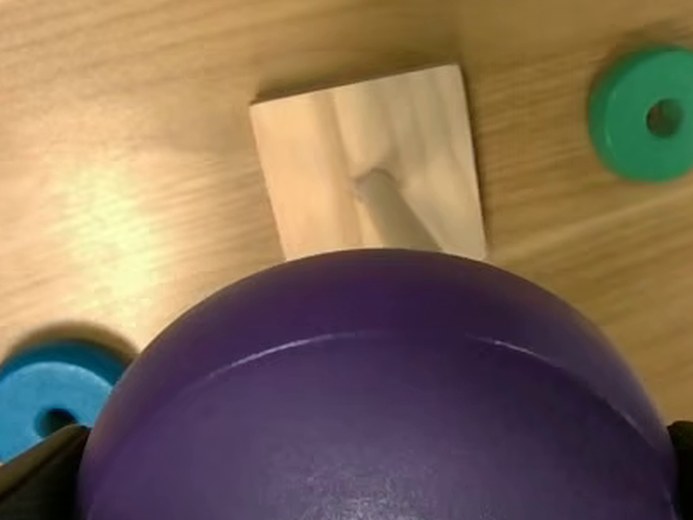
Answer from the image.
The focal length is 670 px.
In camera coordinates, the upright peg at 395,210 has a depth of 216 millimetres.
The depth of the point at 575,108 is 287 millimetres.
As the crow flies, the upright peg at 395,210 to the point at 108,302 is 147 millimetres.
